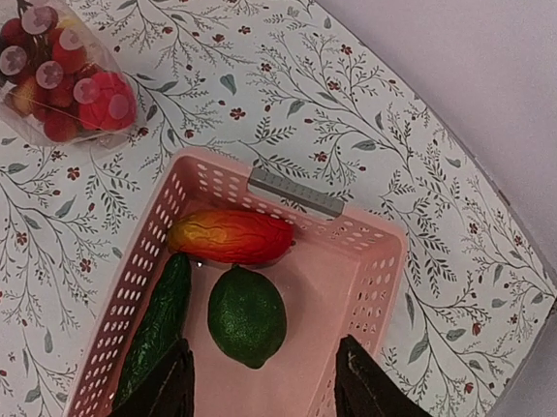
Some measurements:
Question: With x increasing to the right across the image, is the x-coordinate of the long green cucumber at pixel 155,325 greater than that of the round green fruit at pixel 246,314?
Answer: no

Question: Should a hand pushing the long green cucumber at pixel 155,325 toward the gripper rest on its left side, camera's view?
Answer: yes

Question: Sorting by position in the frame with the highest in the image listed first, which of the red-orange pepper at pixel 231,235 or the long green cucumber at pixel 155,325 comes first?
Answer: the red-orange pepper

